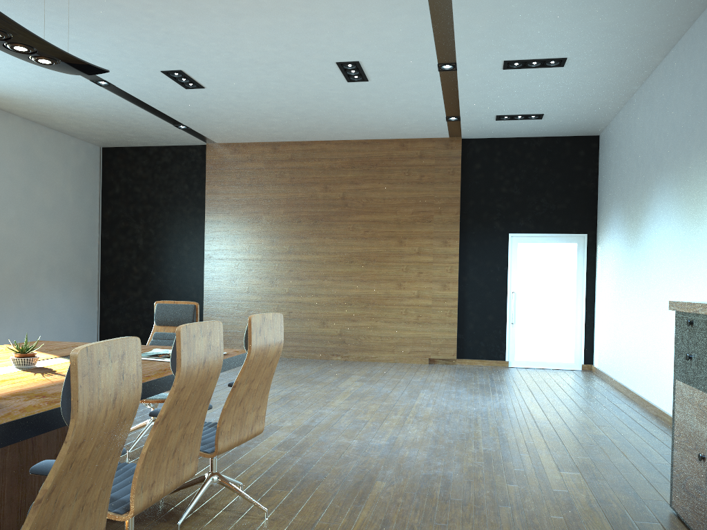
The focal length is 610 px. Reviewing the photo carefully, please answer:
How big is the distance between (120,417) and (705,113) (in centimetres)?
534

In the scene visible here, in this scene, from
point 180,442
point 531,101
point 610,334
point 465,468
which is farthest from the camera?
point 610,334

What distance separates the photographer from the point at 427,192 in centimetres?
1004

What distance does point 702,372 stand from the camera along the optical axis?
3.14 metres

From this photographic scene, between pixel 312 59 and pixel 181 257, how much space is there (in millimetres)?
5439

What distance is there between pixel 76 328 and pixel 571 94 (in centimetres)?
873

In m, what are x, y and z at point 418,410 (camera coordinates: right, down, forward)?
(0.68, 1.21, 6.33)

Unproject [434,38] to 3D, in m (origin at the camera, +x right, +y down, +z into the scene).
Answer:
(0.80, -2.50, 6.01)

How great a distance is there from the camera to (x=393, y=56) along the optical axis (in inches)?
255

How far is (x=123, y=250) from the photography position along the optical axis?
11.2 metres

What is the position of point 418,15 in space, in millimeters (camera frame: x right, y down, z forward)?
(585, -2491, 5483)

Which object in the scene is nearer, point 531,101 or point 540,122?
point 531,101

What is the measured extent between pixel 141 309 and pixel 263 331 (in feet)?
28.1

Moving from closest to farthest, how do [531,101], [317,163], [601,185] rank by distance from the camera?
[531,101] → [601,185] → [317,163]

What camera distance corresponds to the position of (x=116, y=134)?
1021 cm

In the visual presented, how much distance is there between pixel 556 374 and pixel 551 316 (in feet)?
3.43

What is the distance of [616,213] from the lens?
27.3ft

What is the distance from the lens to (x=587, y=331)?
9.67m

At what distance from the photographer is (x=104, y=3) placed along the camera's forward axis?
5385 millimetres

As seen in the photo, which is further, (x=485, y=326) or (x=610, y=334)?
(x=485, y=326)

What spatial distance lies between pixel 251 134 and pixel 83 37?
4.05 meters

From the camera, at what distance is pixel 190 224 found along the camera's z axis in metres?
10.9

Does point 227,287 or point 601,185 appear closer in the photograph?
point 601,185
